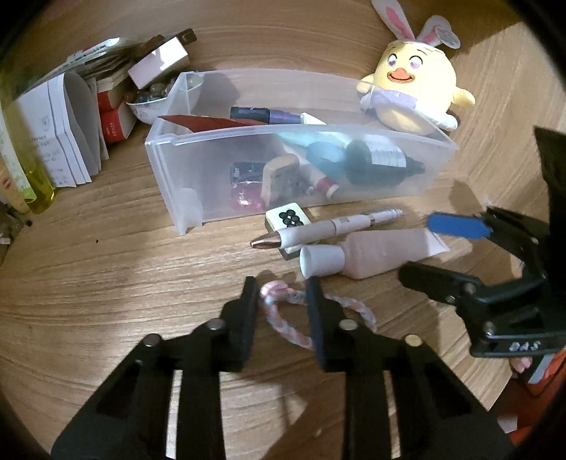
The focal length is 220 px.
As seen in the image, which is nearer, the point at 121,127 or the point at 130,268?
the point at 130,268

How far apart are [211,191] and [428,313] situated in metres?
0.178

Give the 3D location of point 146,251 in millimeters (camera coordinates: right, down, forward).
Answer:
(-99, 16, 135)

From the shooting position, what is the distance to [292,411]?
0.087 meters

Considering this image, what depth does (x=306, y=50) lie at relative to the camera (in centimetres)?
26.7

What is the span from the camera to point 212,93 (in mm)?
203

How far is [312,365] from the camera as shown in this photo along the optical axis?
10.5cm

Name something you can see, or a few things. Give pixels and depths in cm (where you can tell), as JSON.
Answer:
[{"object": "mahjong tile", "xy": [288, 217], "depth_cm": 14.8}, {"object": "white pen", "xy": [329, 228], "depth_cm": 13.4}, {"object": "pale pink tube", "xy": [381, 254], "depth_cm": 14.2}, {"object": "long clear plastic bin", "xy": [353, 184]}]

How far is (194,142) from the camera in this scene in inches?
3.73

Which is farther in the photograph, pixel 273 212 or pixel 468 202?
pixel 468 202

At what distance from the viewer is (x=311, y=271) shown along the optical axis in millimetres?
125

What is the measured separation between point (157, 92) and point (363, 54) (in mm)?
350

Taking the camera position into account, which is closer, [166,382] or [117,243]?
[166,382]

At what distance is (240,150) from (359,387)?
116mm

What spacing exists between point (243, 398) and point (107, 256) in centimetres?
13.9

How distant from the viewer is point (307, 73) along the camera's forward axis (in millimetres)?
211

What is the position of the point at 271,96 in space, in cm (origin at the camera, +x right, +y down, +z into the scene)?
(-1.4, -15.9, 22.7)

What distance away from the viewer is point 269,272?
0.454ft
